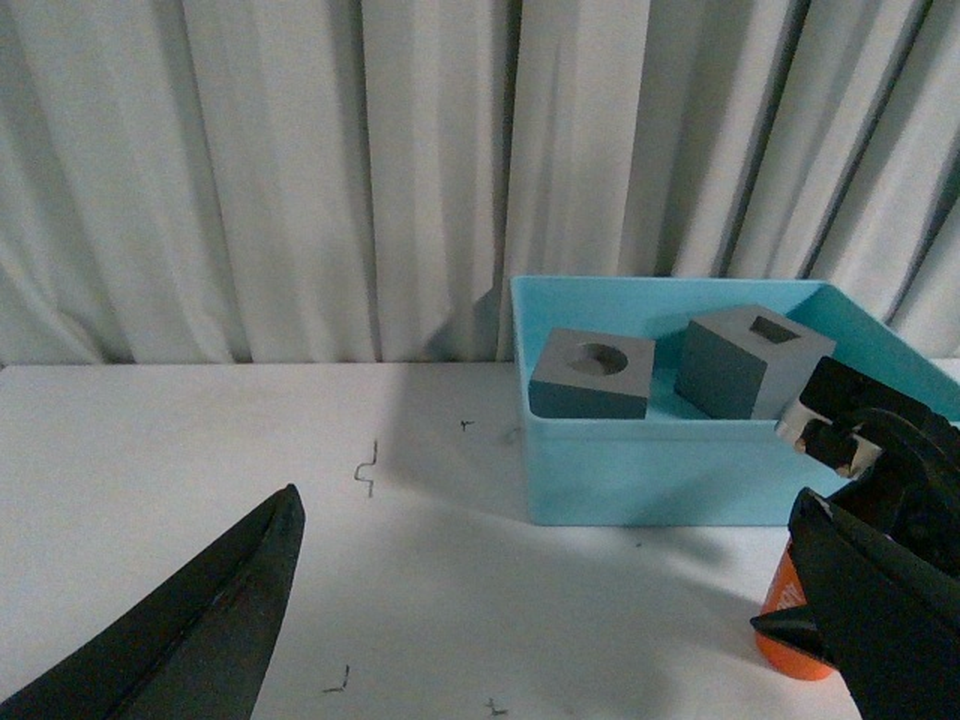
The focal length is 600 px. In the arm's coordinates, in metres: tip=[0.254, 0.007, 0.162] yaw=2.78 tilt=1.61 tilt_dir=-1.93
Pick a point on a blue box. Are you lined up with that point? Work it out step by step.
Blue box: pixel (660, 471)
Going straight down, the gripper lands: below the picture
Error right in the picture ≈ 0.120 m
Error up in the picture ≈ 0.245 m
Picture right, in the arm's axes = (cos(yaw), sin(yaw)) = (cos(2.78), sin(2.78)) = (-0.935, 0.354)
Picture up, in the arm's axes = (-sin(yaw), cos(yaw)) = (-0.354, -0.935)
Move = error right × picture right + error up × picture up = 0.120 × (-0.935, 0.354) + 0.245 × (-0.354, -0.935) = (-0.199, -0.187) m
Goal = tip + move = (0.254, 0.007) + (-0.199, -0.187) = (0.055, -0.180) m
Distance to move = √((-0.199)² + (-0.187)²) = 0.273 m
Lined up (within 0.02 m)? 0.273 ≥ 0.02, so no
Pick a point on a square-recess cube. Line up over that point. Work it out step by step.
Square-recess cube: pixel (752, 360)
Going straight down, the gripper lands: below the picture
Error right in the picture ≈ 0.221 m
Error up in the picture ≈ 0.359 m
Picture right, in the arm's axes = (cos(yaw), sin(yaw)) = (cos(2.78), sin(2.78)) = (-0.935, 0.354)
Picture up, in the arm's axes = (-sin(yaw), cos(yaw)) = (-0.354, -0.935)
Move = error right × picture right + error up × picture up = 0.221 × (-0.935, 0.354) + 0.359 × (-0.354, -0.935) = (-0.334, -0.257) m
Goal = tip + move = (0.254, 0.007) + (-0.334, -0.257) = (-0.080, -0.250) m
Distance to move = √((-0.334)² + (-0.257)²) = 0.421 m
Lined up already (within 0.02 m)? 0.421 ≥ 0.02, so no
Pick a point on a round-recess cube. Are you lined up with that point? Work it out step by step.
Round-recess cube: pixel (594, 375)
Going straight down, the gripper lands: below the picture
Error right in the picture ≈ 0.084 m
Error up in the picture ≈ 0.320 m
Picture right, in the arm's axes = (cos(yaw), sin(yaw)) = (cos(2.78), sin(2.78)) = (-0.935, 0.354)
Picture up, in the arm's axes = (-sin(yaw), cos(yaw)) = (-0.354, -0.935)
Move = error right × picture right + error up × picture up = 0.084 × (-0.935, 0.354) + 0.320 × (-0.354, -0.935) = (-0.192, -0.269) m
Goal = tip + move = (0.254, 0.007) + (-0.192, -0.269) = (0.062, -0.262) m
Distance to move = √((-0.192)² + (-0.269)²) = 0.330 m
Lined up (within 0.02 m)? 0.330 ≥ 0.02, so no
